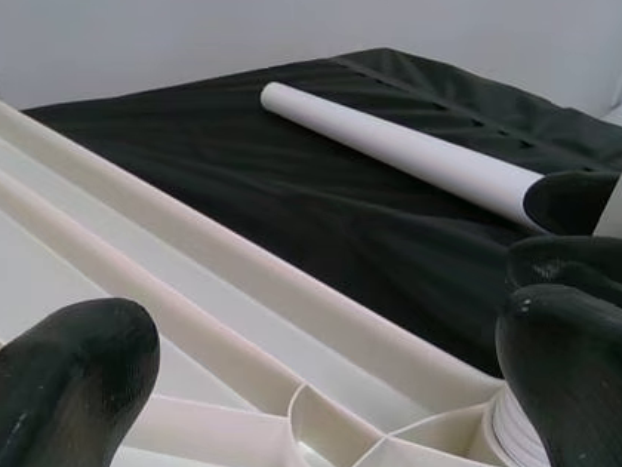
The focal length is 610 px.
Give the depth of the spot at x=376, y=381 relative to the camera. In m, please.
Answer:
Maybe 0.237 m.
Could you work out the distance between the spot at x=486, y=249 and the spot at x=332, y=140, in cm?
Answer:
Roughly 17.9 cm.
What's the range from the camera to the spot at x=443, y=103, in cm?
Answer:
Roughly 54.9 cm from the viewpoint.
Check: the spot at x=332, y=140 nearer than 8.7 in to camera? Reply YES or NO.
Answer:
NO
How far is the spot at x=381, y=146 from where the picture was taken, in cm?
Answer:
The camera is 42.8 cm from the spot at x=381, y=146.
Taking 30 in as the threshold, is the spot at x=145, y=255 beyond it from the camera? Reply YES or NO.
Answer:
NO
